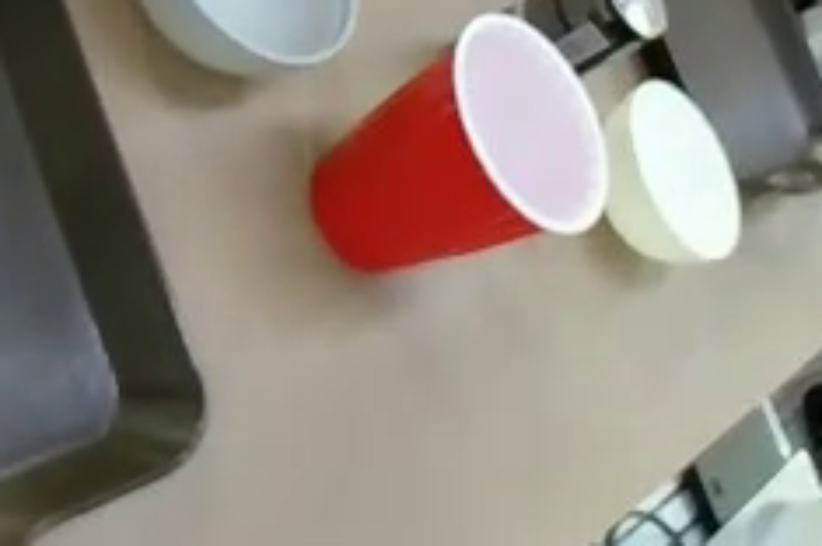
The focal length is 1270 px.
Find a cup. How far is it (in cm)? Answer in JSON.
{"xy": [480, 159], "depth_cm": 48.0}
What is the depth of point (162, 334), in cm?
44.1
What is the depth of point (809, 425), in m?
2.721
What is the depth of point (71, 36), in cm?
45.4
